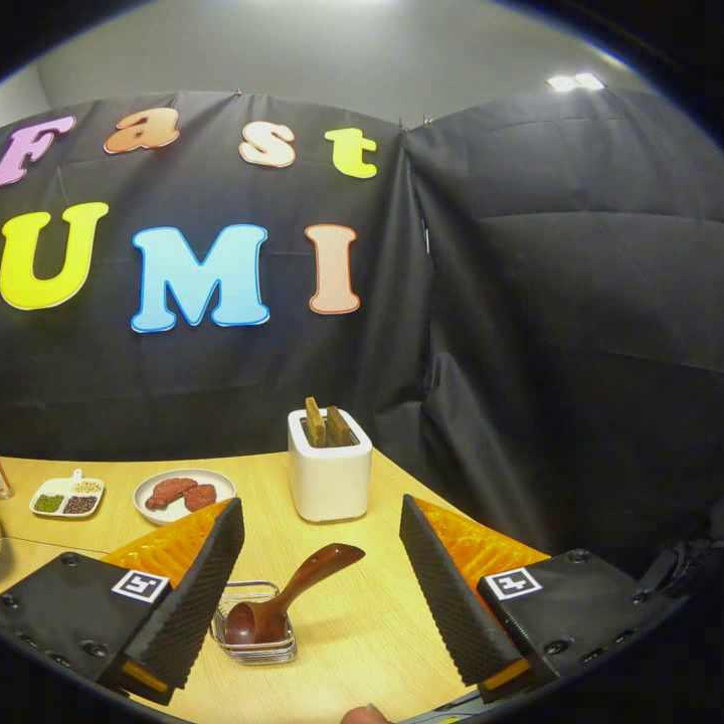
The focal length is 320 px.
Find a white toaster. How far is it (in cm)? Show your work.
Location: (330, 473)
Opposite edges: (290, 461), (372, 457)
Apparent span = sqrt((372 - 290)^2 + (461 - 457)^2) = 82 px
Actual span ≈ 12.4 cm
Distance from the camera = focal length * actual span / apparent span = 320 * 12.4 / 82 = 48.4 cm
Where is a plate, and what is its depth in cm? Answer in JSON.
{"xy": [152, 510], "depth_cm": 47.8}
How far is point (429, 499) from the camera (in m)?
0.525
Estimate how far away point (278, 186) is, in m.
0.843
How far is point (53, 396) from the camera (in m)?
0.632
